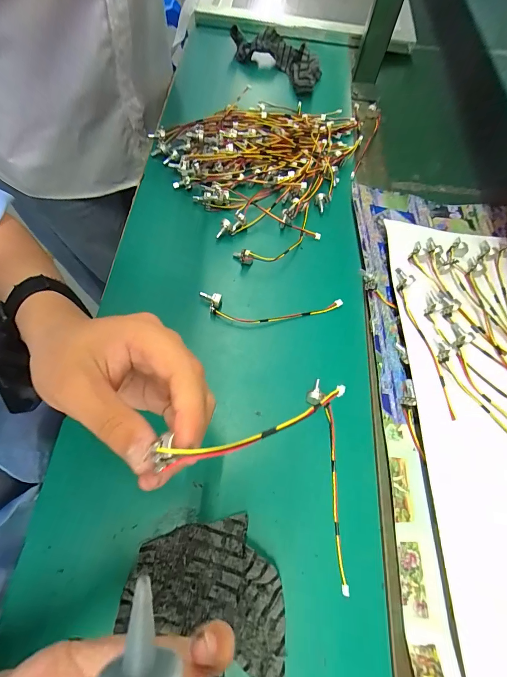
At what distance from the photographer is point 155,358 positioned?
16.2 centimetres

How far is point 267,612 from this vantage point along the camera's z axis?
249 millimetres

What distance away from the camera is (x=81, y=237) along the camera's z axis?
61.1 cm

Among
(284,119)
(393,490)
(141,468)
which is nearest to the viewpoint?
(141,468)

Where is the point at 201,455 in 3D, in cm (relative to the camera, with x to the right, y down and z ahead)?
(-2.4, 5.4, 14.5)

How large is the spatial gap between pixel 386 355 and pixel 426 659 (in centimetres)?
24.8

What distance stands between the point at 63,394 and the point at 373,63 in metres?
0.713

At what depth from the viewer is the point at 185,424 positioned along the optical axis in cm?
15.1

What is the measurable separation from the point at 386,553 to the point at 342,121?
1.868ft

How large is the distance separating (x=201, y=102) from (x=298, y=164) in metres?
0.526

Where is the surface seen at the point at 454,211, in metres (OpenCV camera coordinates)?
(0.295, -0.186, 0.460)

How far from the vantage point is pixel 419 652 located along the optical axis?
0.787 ft

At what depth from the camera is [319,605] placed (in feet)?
1.015

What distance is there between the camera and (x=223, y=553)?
256 mm

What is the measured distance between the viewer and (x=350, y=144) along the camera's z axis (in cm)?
48.0

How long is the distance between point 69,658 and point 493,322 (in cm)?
44.1

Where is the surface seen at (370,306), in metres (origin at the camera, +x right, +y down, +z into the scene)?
(0.135, -0.036, 0.362)

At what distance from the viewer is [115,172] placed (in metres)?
0.540

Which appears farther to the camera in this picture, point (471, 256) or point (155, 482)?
point (471, 256)

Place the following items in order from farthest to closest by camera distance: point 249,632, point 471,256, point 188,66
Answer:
1. point 188,66
2. point 471,256
3. point 249,632

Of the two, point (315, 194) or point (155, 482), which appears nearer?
point (155, 482)

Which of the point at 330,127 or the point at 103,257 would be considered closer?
the point at 330,127

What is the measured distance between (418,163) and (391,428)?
627 mm
